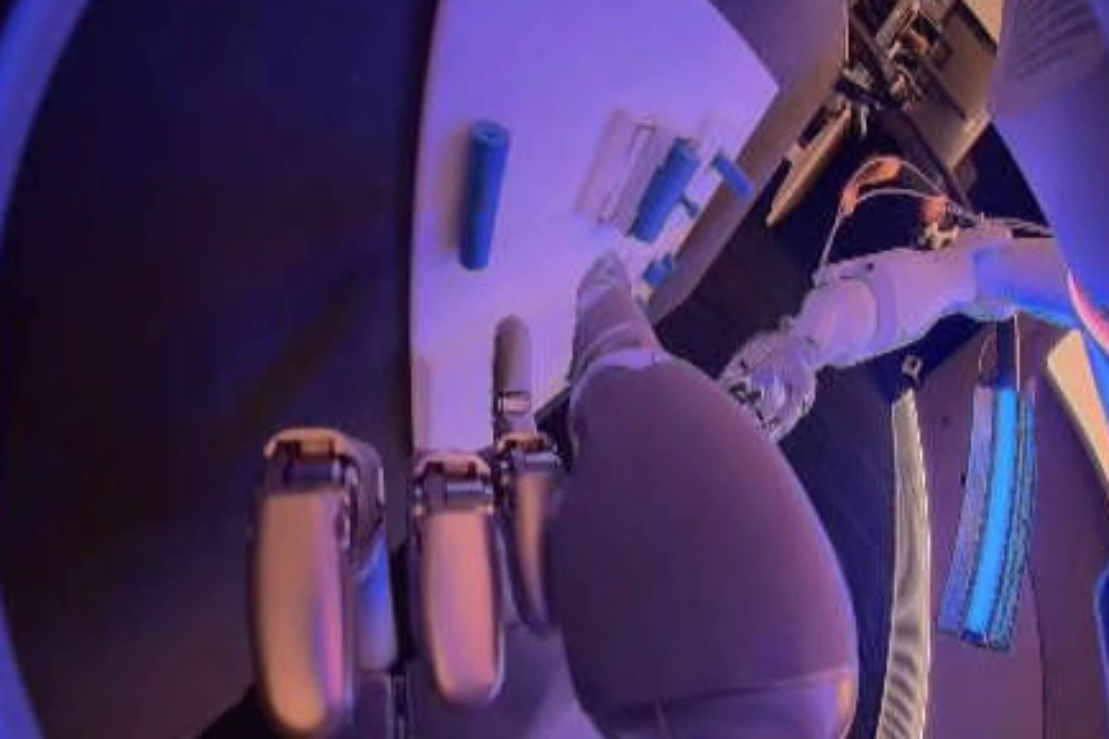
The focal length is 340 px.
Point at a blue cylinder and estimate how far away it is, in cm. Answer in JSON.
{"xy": [486, 141], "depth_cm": 9.8}
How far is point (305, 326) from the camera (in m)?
0.104
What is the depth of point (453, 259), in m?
0.146
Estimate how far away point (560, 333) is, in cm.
32.5
